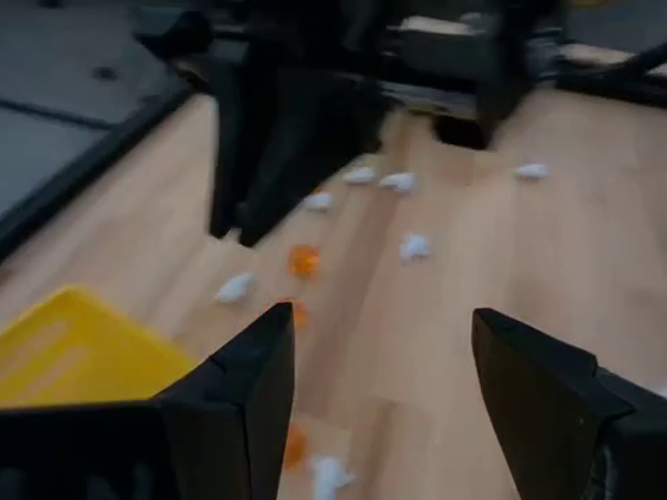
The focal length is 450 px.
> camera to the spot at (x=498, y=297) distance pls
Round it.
34 cm
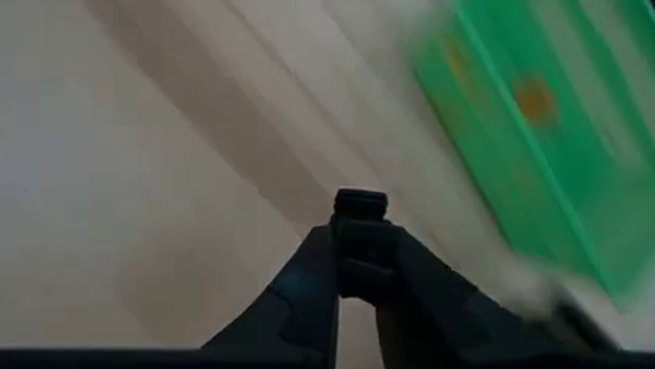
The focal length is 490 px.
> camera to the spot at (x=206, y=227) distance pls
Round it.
20 cm
